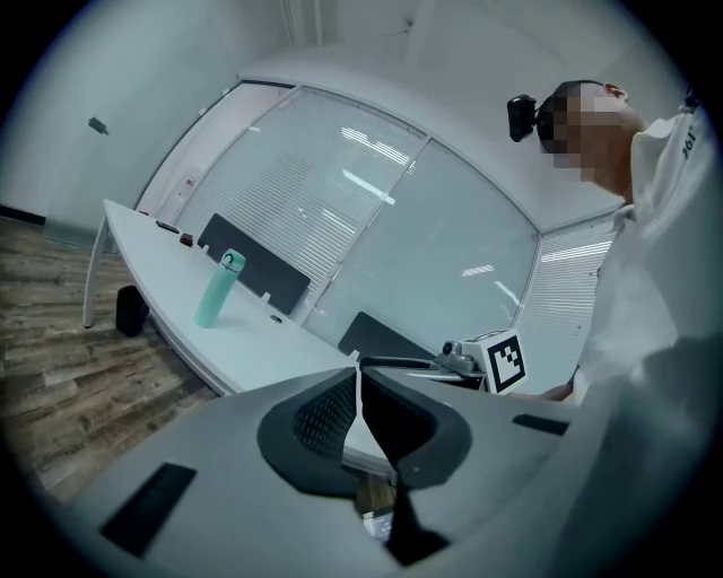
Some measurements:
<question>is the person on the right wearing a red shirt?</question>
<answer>no, it's white</answer>
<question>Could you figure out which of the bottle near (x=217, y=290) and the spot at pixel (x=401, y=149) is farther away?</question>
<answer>the spot at pixel (x=401, y=149)</answer>
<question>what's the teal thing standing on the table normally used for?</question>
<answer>holding drinks</answer>
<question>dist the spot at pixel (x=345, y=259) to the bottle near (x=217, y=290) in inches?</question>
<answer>roughly 26.0 inches</answer>
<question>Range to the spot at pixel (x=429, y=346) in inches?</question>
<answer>I'd estimate 37.7 inches.</answer>
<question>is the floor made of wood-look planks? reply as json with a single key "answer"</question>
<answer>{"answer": "yes"}</answer>
